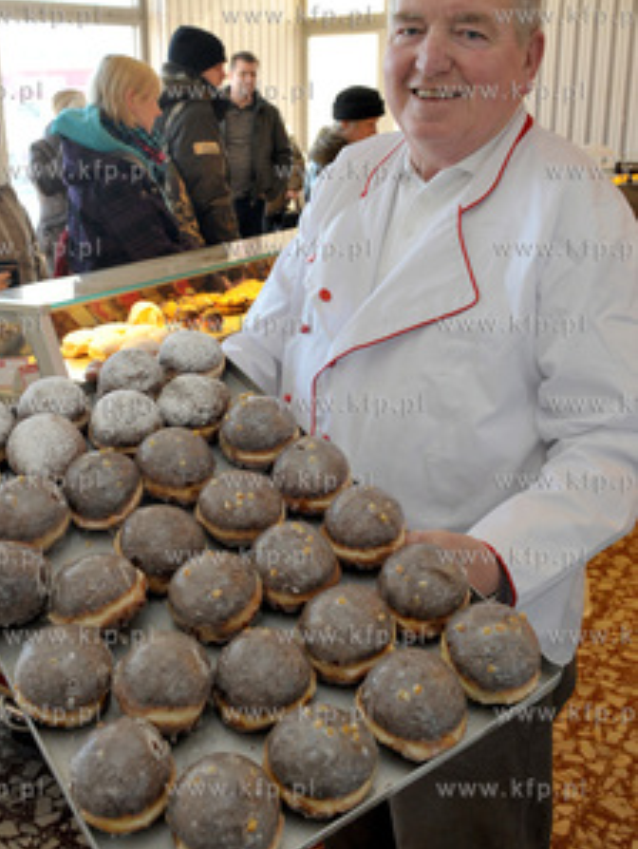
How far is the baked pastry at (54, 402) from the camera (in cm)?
116.1
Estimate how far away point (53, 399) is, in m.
1.135
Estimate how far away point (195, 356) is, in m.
1.205
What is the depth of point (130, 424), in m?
1.100
